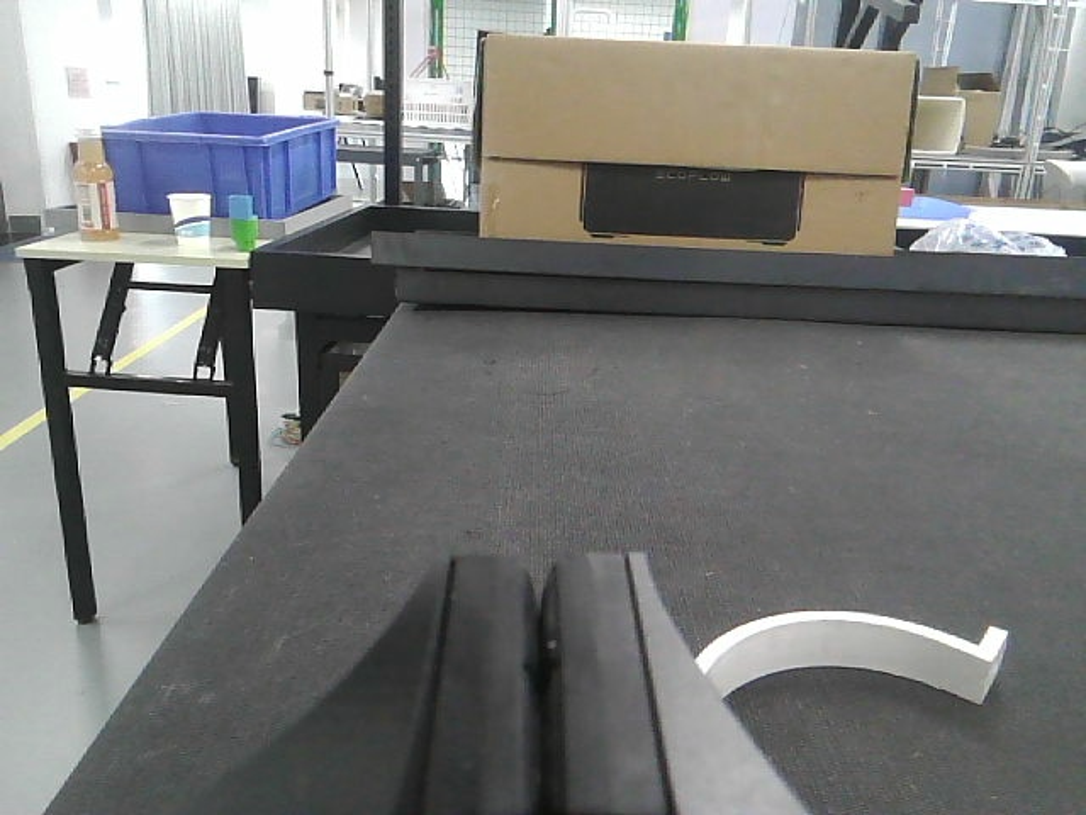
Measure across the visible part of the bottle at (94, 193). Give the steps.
Physical size ≈ 17.3 cm
Edges: (88, 130), (100, 240)
Size in the image = √((100 − 88)² + (240 − 130)²) = 111 px
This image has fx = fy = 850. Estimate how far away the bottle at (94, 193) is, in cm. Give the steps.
Depth = focal length × physical size ÷ size in the image = 850 × 17.3 ÷ 111 = 132.5 cm
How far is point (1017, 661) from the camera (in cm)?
37.5
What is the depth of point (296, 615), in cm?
39.5
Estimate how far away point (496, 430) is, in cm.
60.7
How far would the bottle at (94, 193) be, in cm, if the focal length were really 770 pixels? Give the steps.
Depth = focal length × physical size ÷ size in the image = 770 × 17.3 ÷ 111 = 120.0 cm
